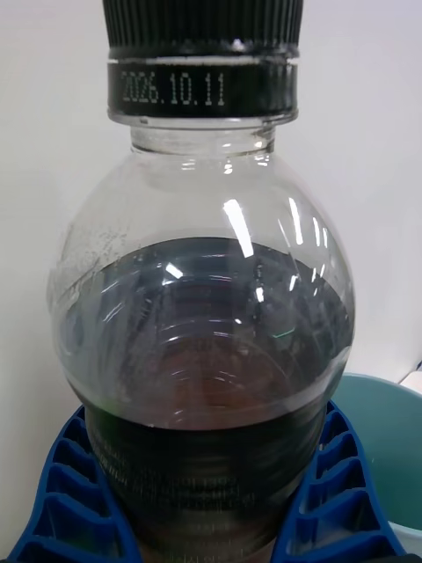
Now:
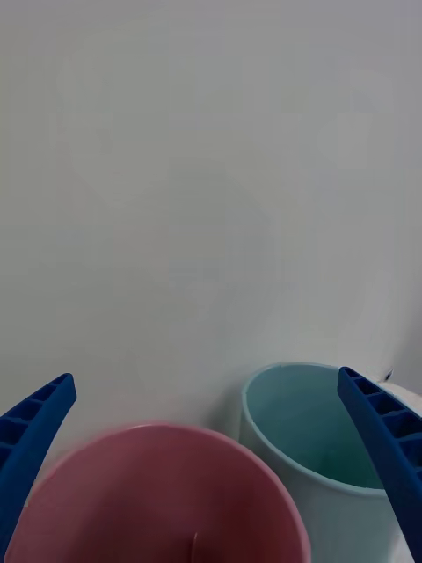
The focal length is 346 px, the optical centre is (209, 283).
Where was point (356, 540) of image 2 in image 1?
out of view
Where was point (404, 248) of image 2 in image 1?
out of view
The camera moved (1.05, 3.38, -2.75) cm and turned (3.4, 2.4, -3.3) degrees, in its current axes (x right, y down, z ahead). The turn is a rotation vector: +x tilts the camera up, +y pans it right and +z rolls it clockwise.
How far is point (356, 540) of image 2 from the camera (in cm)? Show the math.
Match in image 1: out of view, so can't triangulate
Depth by eye ≈ 25.6 cm
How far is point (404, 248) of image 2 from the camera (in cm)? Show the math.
Match in image 1: out of view, so can't triangulate
Depth by eye ≈ 57.1 cm
